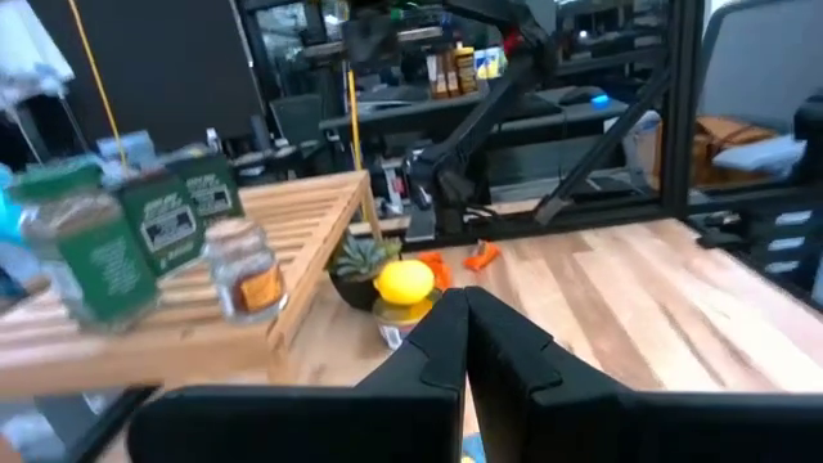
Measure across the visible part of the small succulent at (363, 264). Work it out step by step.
Actual size: about 5.2 cm
Opposite edges: (362, 280), (366, 240)
Size in the image = sqrt((366 - 362)^2 + (280 - 240)^2) = 40 px
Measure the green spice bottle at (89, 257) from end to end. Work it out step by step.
Actual size: about 11.7 cm
Opposite edges: (45, 169), (125, 329)
Size in the image = sqrt((125 - 45)^2 + (329 - 169)^2) = 179 px
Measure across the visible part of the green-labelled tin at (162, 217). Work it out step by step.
Actual size: about 8.3 cm
Opposite edges: (141, 175), (186, 263)
Size in the image = sqrt((186 - 141)^2 + (263 - 175)^2) = 99 px
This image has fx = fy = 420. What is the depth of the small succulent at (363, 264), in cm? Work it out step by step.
Depth = focal length * actual size / size in the image = 420 * 5.2 / 40 = 54.6 cm
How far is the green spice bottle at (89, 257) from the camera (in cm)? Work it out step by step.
Depth = focal length * actual size / size in the image = 420 * 11.7 / 179 = 27.5 cm
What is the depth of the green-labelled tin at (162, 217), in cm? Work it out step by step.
Depth = focal length * actual size / size in the image = 420 * 8.3 / 99 = 35.2 cm
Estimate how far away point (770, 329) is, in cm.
41.1
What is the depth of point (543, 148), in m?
1.08
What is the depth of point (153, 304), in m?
0.30
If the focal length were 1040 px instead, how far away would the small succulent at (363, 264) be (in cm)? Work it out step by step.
Depth = focal length * actual size / size in the image = 1040 * 5.2 / 40 = 135.2 cm
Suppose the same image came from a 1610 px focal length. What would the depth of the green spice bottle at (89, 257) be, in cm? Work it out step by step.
Depth = focal length * actual size / size in the image = 1610 * 11.7 / 179 = 105.2 cm
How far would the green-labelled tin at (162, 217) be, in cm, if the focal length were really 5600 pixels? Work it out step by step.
Depth = focal length * actual size / size in the image = 5600 * 8.3 / 99 = 469.5 cm
